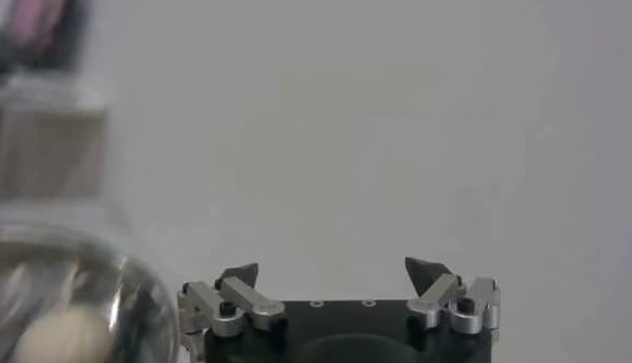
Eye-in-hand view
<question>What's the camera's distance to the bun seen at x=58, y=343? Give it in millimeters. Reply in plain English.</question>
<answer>The distance from the camera to the bun seen at x=58, y=343 is 326 mm.</answer>
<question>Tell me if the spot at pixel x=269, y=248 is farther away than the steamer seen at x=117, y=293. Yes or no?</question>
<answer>yes</answer>
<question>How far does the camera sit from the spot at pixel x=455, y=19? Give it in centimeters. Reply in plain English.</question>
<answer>The spot at pixel x=455, y=19 sits 39.8 cm from the camera.</answer>
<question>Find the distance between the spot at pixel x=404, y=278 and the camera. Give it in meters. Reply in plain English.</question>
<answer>Along the camera's viewing axis, the spot at pixel x=404, y=278 is 0.423 m out.</answer>
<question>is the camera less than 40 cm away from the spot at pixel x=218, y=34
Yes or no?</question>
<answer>no</answer>
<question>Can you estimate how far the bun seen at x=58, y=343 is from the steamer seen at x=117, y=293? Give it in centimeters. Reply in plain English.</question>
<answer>The steamer seen at x=117, y=293 and the bun seen at x=58, y=343 are 6.9 cm apart.</answer>
